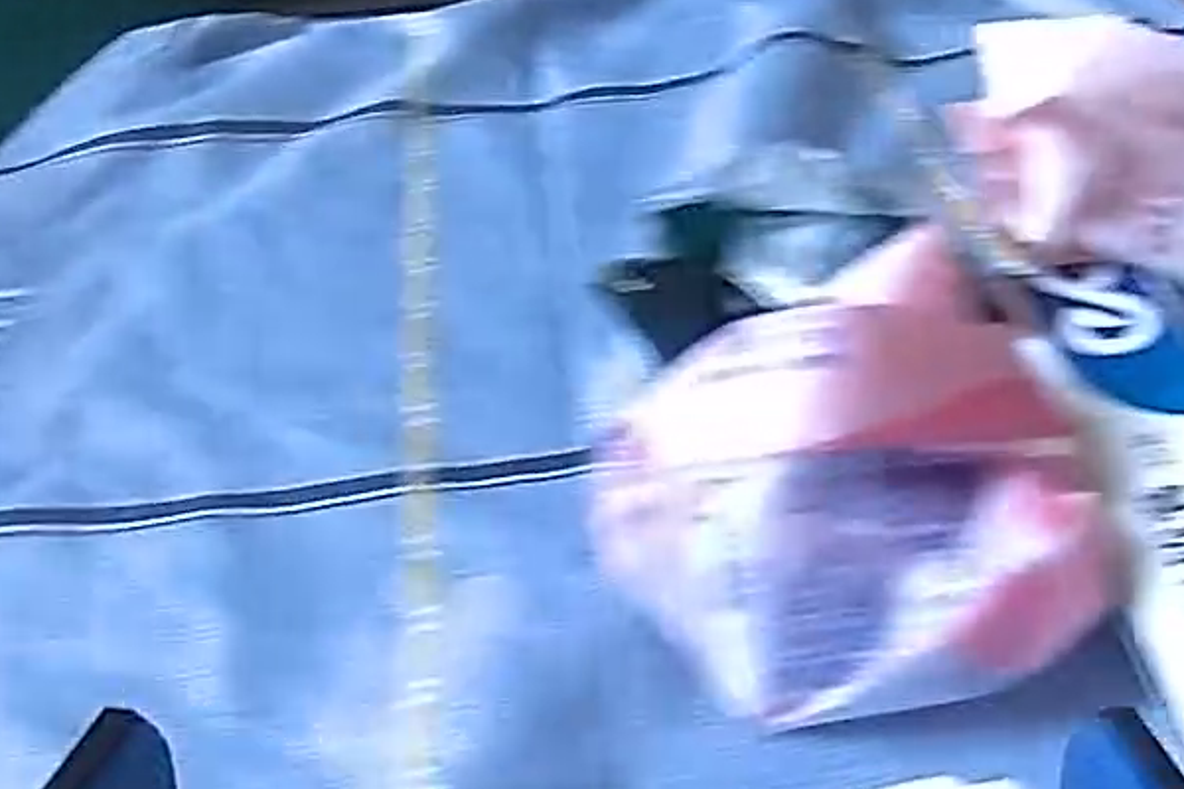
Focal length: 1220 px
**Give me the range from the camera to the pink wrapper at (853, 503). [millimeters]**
Maybe 187 mm.

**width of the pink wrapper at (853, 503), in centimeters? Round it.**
It's about 8 cm across.

